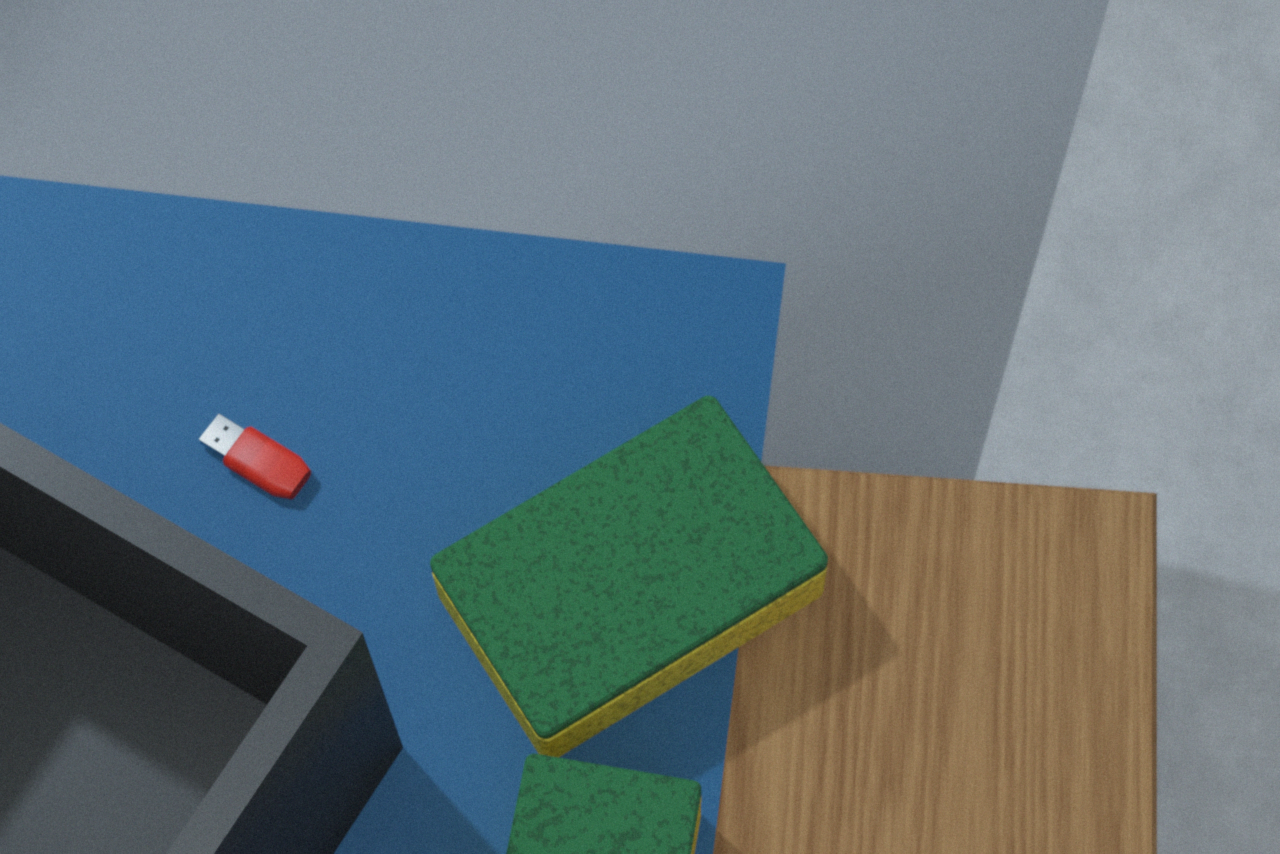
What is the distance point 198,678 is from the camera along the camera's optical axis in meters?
0.863

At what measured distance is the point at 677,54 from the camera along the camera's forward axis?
1271 millimetres

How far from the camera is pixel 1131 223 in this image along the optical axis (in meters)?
1.953

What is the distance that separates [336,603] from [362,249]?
5.41 inches

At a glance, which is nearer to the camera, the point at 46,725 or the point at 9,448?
the point at 9,448

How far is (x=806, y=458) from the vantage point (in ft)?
5.687

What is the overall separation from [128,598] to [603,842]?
6.94 inches

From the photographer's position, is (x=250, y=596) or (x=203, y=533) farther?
(x=203, y=533)

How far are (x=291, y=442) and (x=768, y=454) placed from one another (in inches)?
33.79

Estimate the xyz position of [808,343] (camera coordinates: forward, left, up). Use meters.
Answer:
(1.566, -0.104, 0.052)

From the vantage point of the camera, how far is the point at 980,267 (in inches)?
57.28

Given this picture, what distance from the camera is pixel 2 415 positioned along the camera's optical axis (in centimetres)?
90.7

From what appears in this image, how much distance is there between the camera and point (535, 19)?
49.30 inches

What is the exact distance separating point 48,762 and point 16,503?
0.333ft

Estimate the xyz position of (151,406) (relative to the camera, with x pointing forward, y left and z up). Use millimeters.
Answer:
(907, 175, 7)

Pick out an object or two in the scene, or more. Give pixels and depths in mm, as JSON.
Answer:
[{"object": "sponge", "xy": [629, 576], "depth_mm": 844}]

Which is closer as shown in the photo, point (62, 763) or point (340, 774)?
point (340, 774)

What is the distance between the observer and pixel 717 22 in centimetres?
124.1
